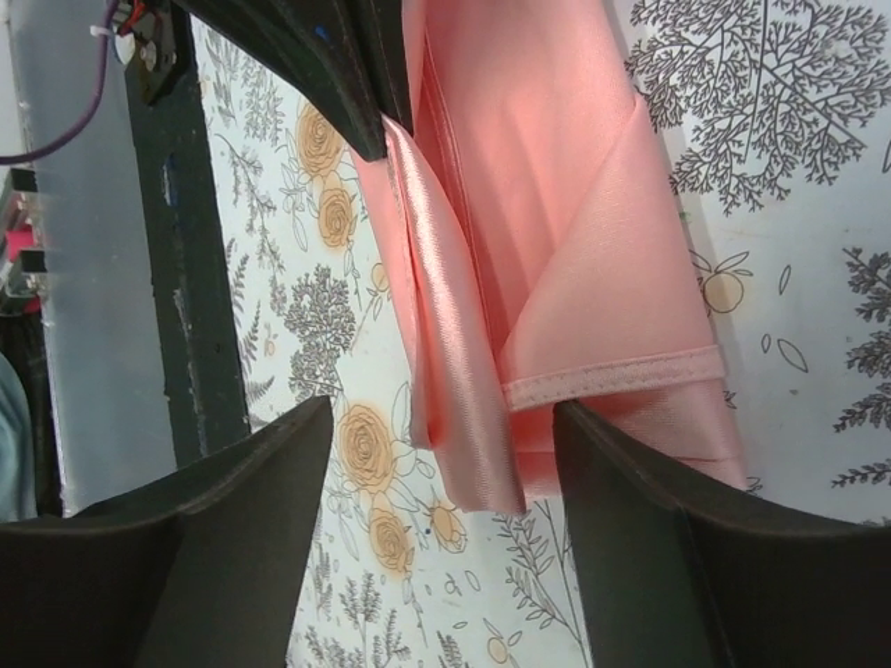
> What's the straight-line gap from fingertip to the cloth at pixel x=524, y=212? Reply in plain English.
Distance from the fingertips to the cloth at pixel x=524, y=212: 6.9 cm.
